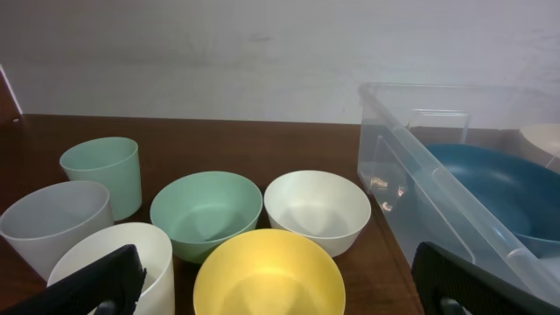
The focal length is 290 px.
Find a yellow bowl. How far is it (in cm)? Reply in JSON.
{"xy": [269, 275], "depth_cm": 28.3}
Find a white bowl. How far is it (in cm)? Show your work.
Location: (318, 206)
Opposite edges: (270, 184), (361, 228)
Span in the image = √((361 - 270)² + (228 - 184)²) = 101 px
Real span ≈ 11.9 cm
Depth = focal length · real span / span in the image = 290 · 11.9 / 101 = 34.2 cm
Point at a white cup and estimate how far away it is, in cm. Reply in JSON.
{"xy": [61, 213], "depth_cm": 27.5}
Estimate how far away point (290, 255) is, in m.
0.276
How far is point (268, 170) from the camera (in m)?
0.461
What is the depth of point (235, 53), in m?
0.555
